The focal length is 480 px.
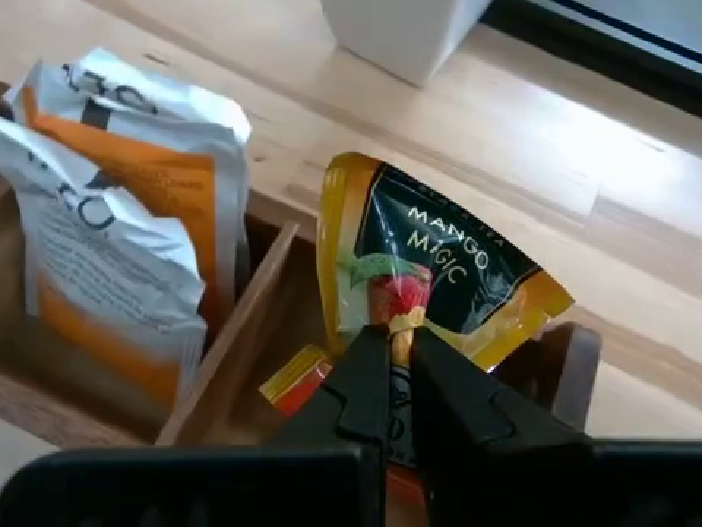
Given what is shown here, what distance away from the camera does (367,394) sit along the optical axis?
72 mm

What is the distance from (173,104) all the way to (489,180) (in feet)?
0.448

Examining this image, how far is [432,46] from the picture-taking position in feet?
0.619

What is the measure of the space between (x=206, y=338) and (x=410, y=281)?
0.055 m

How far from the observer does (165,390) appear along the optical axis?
0.136 meters

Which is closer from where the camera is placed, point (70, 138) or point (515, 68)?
point (70, 138)

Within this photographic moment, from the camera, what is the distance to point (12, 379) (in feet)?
0.363

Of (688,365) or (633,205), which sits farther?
(633,205)

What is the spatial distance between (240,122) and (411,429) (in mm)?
74

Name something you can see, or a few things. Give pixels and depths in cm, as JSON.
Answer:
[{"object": "yellow-edged sachet", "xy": [443, 271], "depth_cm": 11.1}]

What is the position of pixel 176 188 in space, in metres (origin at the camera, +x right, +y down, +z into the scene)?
(-0.040, -0.017, 0.108)

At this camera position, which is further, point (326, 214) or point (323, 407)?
point (326, 214)

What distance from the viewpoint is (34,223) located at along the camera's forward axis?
126 millimetres

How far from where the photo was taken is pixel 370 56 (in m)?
0.217

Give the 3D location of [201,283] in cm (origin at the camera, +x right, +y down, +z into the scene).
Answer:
(-3.3, 0.4, 10.6)

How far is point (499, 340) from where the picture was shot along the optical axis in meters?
0.114

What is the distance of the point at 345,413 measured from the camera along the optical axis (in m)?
0.066
